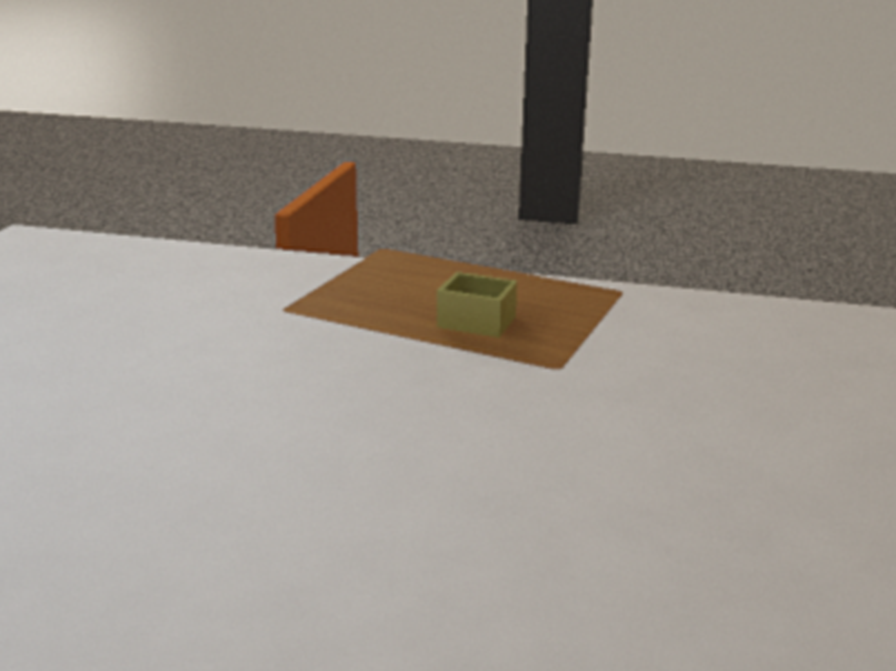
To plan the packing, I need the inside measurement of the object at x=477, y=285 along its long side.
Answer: 64 mm
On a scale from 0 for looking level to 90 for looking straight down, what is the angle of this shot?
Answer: 25 degrees
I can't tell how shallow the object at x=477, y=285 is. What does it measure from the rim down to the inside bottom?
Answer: 40 mm
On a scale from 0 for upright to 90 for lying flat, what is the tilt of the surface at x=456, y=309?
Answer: 0 degrees
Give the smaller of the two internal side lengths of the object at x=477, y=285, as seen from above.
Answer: 53 mm
